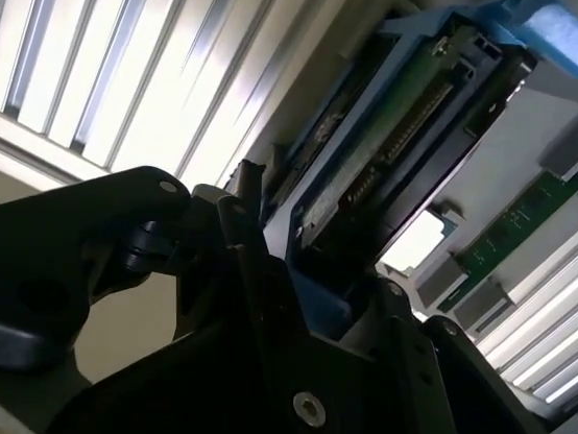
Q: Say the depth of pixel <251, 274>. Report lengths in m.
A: 0.091 metres
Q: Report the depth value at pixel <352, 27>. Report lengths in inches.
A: 8.4 inches
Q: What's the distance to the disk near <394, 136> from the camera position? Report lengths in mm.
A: 108 millimetres
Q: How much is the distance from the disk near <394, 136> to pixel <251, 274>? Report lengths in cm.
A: 5.2 centimetres
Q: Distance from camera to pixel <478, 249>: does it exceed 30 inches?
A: No
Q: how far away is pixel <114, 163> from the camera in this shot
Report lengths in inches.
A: 10.0 inches
